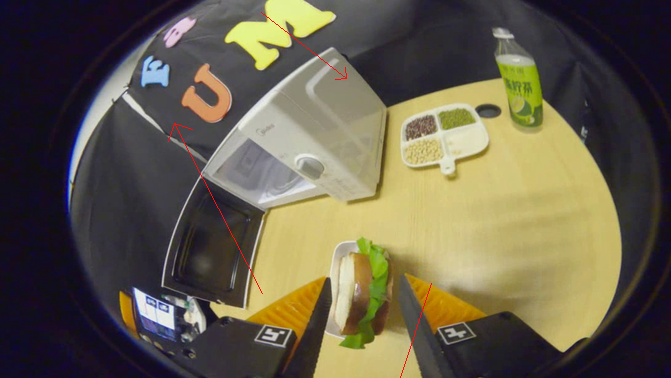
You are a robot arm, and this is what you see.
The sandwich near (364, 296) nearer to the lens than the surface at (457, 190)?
Yes
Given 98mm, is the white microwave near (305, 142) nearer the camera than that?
No
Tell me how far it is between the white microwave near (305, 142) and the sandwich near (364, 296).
About 205mm
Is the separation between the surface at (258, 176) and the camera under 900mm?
Yes
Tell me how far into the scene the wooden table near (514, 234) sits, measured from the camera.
About 157mm
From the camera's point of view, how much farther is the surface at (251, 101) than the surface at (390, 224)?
About 377mm
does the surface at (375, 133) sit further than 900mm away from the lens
No
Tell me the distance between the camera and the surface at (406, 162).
About 325mm
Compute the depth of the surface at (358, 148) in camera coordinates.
About 307mm
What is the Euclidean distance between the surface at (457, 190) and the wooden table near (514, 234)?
About 116mm
